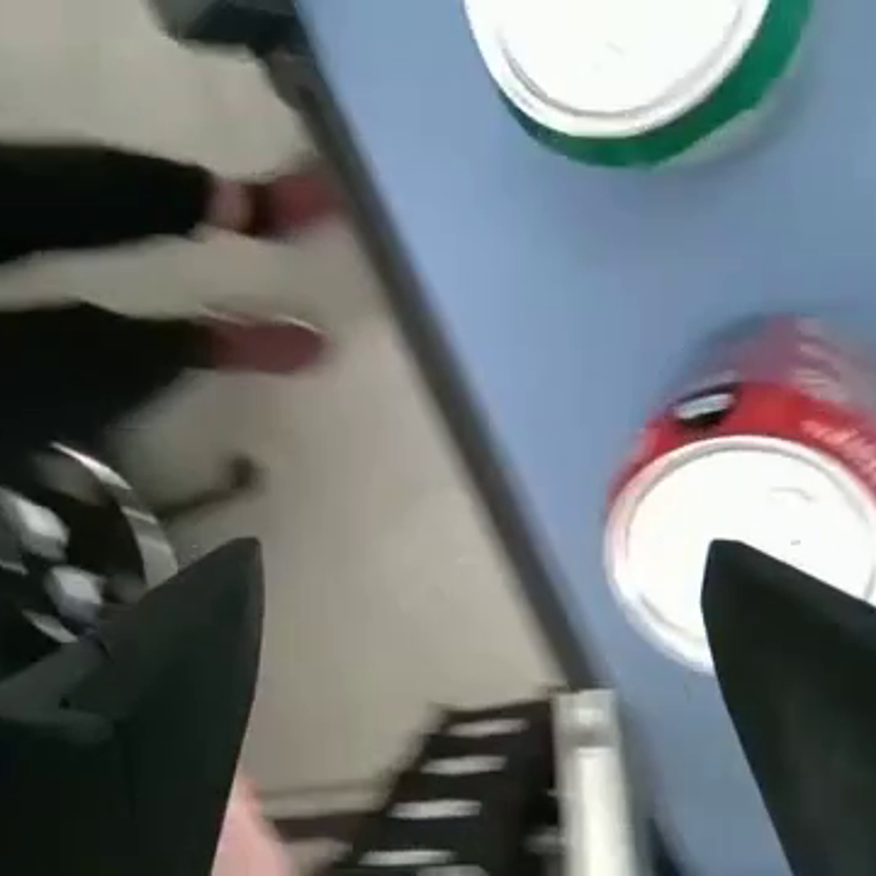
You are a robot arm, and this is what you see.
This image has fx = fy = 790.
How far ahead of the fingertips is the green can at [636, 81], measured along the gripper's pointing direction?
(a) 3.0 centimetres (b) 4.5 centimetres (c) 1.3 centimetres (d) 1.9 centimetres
(b)
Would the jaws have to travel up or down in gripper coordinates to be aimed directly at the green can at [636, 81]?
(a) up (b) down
(a)
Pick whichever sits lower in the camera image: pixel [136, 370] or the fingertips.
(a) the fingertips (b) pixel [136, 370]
(a)
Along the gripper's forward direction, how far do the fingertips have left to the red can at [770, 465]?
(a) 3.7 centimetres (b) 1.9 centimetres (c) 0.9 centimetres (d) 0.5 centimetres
(a)
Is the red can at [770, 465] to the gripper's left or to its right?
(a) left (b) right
(b)
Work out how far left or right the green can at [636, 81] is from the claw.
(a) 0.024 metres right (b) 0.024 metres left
(a)
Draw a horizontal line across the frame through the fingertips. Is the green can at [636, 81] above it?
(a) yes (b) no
(a)
